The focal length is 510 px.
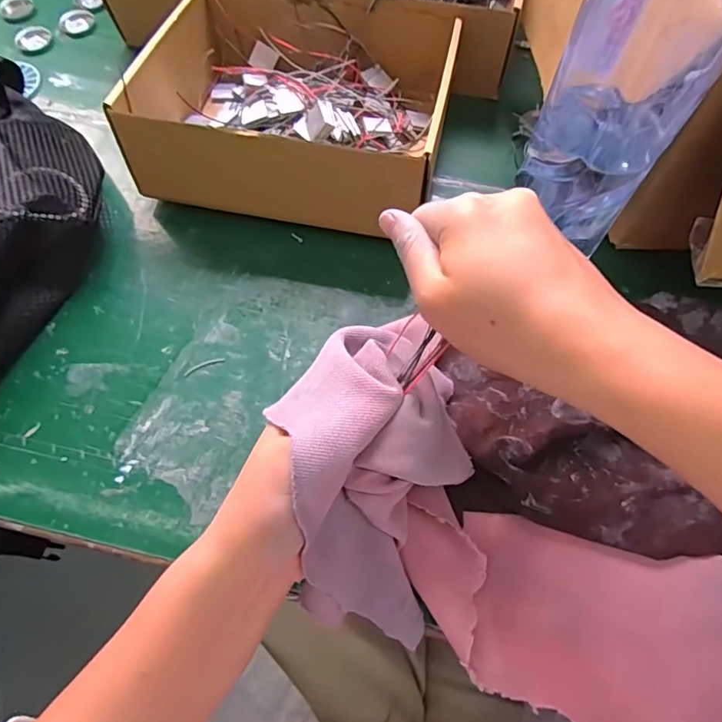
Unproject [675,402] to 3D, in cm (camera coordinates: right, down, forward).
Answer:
(10.8, 1.4, 17.5)

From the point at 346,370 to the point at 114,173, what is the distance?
0.30 metres

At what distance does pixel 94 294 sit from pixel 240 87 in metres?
0.21

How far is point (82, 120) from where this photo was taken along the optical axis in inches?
16.99

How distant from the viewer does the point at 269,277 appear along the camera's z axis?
358 mm

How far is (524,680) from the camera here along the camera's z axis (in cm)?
25.9

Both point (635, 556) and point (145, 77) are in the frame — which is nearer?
point (635, 556)

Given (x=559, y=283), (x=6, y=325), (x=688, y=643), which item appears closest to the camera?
(x=559, y=283)

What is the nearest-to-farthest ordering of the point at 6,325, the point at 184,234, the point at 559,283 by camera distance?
the point at 559,283 < the point at 6,325 < the point at 184,234

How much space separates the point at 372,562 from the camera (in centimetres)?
25.8

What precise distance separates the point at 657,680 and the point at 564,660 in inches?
1.78

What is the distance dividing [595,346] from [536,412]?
0.13 m

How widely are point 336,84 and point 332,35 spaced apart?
44 mm

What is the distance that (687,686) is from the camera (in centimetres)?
25.4

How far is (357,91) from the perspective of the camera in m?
0.40

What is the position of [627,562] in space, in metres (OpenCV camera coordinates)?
(0.143, 0.108, 0.273)

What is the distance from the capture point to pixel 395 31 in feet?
1.31

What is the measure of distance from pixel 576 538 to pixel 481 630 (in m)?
0.07

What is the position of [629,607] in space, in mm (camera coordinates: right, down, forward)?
(140, 129, 266)

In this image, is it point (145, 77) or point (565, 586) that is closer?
point (565, 586)

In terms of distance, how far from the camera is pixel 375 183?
0.36 meters

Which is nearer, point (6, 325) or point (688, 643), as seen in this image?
point (688, 643)

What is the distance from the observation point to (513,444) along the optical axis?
0.30m
